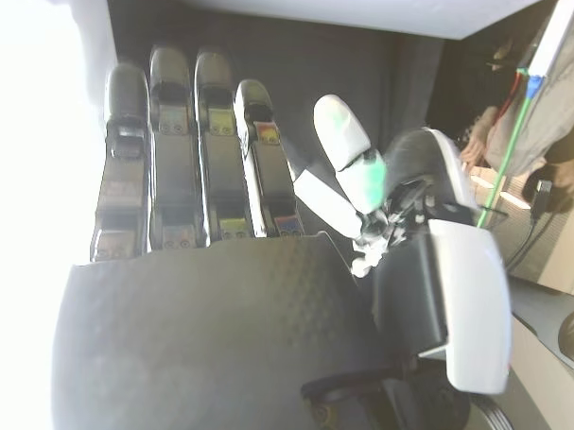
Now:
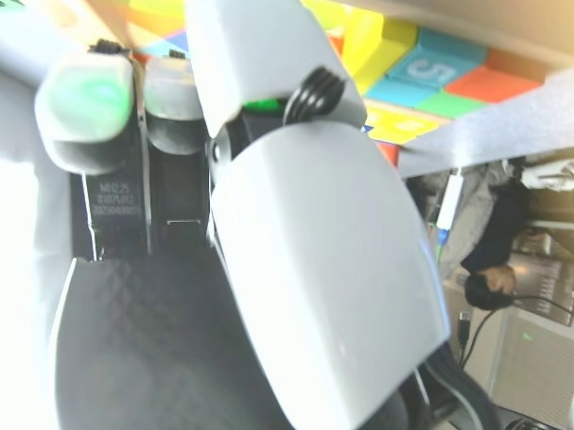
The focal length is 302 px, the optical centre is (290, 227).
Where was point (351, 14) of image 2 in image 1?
out of view
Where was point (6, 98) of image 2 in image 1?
out of view
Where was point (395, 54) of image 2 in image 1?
out of view
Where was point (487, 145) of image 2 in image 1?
out of view
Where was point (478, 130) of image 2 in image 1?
out of view
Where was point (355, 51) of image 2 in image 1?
out of view
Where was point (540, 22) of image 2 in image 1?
out of view
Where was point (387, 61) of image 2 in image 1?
out of view
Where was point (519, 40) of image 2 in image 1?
out of view
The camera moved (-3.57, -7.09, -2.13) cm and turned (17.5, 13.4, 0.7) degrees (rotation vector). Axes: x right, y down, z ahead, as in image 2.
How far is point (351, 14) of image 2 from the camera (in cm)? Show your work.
Same point in image 1: out of view, so can't triangulate
Estimated depth ~ 14.7 cm
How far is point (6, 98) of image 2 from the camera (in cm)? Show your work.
Same point in image 1: out of view, so can't triangulate
Estimated depth ~ 32.3 cm
